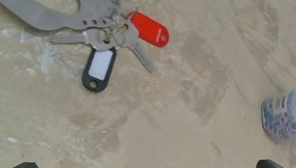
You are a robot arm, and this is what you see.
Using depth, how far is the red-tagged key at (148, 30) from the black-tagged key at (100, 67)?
0.067 meters
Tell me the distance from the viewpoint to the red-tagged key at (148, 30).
0.340 meters
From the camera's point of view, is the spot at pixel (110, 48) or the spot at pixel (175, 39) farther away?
the spot at pixel (175, 39)
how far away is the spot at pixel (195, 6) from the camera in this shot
0.394 meters
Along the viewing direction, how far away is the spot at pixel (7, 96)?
0.254 meters
